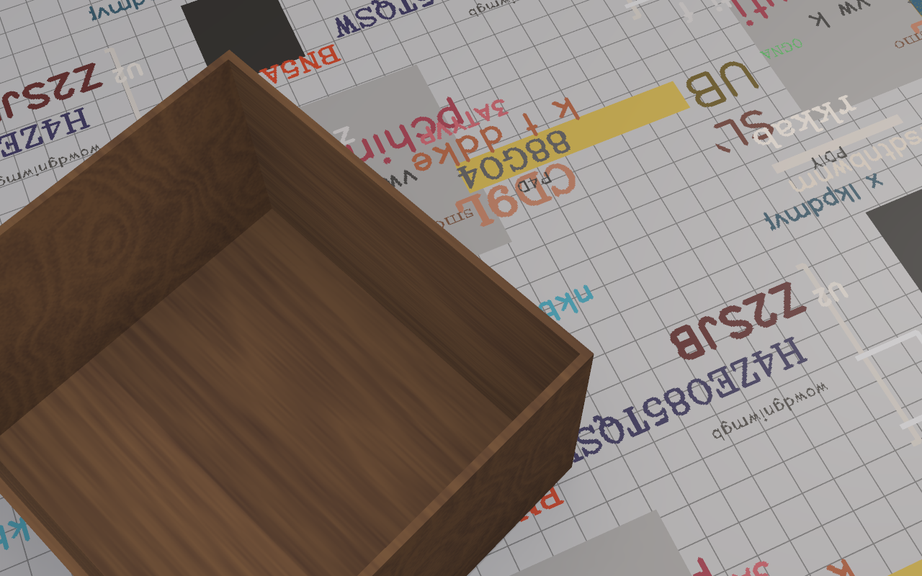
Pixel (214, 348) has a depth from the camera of 15.2 inches.
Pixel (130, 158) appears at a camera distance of 13.2 inches.
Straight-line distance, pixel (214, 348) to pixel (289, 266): 1.4 inches.
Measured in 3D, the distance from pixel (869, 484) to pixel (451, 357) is 5.1 inches.
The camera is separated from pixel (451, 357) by 14.8 inches.
